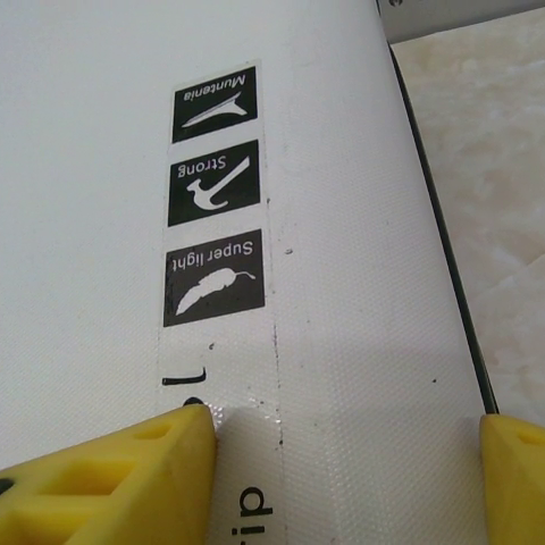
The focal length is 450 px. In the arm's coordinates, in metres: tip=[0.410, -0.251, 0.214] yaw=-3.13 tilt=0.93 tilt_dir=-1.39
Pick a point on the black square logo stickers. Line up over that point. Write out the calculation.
Black square logo stickers: pixel (214, 285)
Going straight down, the gripper lands at: (349, 441)
Error right in the picture ≈ -0.035 m
Error up in the picture ≈ 0.038 m
Picture right, in the arm's axes = (cos(yaw), sin(yaw)) = (cos(-3.13), sin(-3.13)) = (-1.000, -0.012)
Picture up, in the arm's axes = (-sin(yaw), cos(yaw)) = (0.012, -1.000)
Move = error right × picture right + error up × picture up = -0.035 × (-1.000, -0.012) + 0.038 × (0.012, -1.000) = (0.035, -0.038) m
Target = tip + move = (0.410, -0.251) + (0.035, -0.038) = (0.445, -0.289) m
Length of the move = √(0.035² + (-0.038)²) = 0.052 m
Lined up already (within 0.02 m)? 0.052 ≥ 0.02, so no
